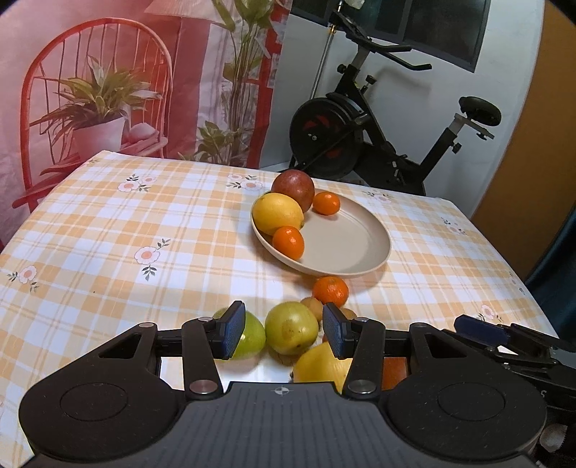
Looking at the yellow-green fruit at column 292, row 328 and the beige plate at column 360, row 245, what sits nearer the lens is the yellow-green fruit.
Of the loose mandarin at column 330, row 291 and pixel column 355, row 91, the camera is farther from pixel column 355, row 91.
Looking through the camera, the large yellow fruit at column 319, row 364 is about 179 millimetres away.
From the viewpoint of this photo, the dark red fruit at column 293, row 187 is 353 millimetres away.
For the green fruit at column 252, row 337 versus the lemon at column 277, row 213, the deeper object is the lemon.
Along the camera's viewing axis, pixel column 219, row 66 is 671 millimetres out.
